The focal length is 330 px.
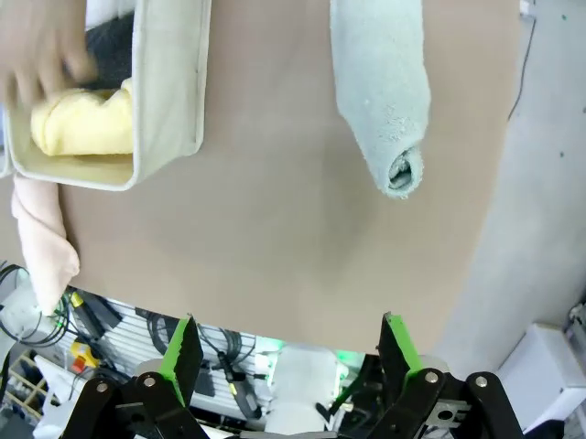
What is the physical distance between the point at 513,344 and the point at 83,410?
2061mm

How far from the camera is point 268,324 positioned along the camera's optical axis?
498 mm

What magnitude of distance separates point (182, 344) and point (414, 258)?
35.4cm

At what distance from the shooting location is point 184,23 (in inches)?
10.53

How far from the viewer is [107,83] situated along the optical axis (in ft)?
0.996

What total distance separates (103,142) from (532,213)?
1564 mm

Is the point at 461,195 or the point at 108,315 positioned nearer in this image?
the point at 461,195

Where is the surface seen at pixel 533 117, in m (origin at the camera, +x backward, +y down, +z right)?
(-1.053, -0.452, 0.979)

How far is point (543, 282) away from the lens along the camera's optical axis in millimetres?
1345

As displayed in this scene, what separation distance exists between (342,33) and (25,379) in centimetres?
376.7

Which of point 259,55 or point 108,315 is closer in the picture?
point 259,55

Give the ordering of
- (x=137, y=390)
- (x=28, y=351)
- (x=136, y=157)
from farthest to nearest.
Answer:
(x=28, y=351)
(x=136, y=157)
(x=137, y=390)

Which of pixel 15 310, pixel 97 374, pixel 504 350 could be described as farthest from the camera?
pixel 504 350

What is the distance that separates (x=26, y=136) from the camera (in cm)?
30.7

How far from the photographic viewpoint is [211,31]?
32.8cm

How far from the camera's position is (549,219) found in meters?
1.212

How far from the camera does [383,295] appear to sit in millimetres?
443

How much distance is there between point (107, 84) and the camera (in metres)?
0.305

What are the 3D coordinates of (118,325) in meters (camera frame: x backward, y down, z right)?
(-0.798, 0.265, -0.478)

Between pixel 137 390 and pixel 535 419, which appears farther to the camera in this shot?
pixel 535 419

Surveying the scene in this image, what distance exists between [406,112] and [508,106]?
243mm

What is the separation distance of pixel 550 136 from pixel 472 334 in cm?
107.3

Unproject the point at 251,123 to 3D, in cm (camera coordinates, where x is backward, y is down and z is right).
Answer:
(-37.1, -12.1, -4.9)
